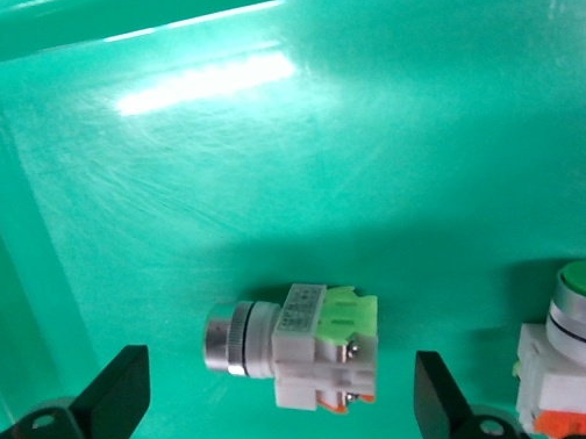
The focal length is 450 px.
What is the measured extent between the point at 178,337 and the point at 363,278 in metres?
0.087

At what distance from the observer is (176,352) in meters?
0.204

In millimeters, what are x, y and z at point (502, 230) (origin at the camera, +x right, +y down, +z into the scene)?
(74, 4, 156)

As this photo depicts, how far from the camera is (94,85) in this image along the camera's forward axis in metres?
0.166

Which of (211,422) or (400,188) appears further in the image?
(211,422)

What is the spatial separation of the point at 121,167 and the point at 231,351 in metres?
0.082

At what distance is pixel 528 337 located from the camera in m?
0.159

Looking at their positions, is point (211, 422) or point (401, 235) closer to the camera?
point (401, 235)

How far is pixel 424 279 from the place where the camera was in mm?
169

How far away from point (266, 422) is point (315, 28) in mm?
169

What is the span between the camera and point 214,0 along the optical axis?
5.62 inches

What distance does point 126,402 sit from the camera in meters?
0.136

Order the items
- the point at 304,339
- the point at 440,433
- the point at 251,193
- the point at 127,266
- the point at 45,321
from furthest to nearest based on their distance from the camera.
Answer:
the point at 45,321
the point at 127,266
the point at 251,193
the point at 304,339
the point at 440,433

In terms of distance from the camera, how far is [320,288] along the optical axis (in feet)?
0.560

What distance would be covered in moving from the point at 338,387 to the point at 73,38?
152 millimetres

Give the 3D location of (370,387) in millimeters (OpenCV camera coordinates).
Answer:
(26, 55, 149)

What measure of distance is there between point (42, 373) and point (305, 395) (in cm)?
14.0

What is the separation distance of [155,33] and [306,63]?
0.054m

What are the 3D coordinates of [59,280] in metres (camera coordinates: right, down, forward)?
(-0.103, 0.027, 0.203)

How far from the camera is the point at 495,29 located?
5.28 inches

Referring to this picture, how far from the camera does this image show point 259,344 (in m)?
0.158

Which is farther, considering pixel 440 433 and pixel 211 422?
pixel 211 422

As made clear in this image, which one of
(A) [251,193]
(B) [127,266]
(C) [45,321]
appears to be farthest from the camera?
(C) [45,321]
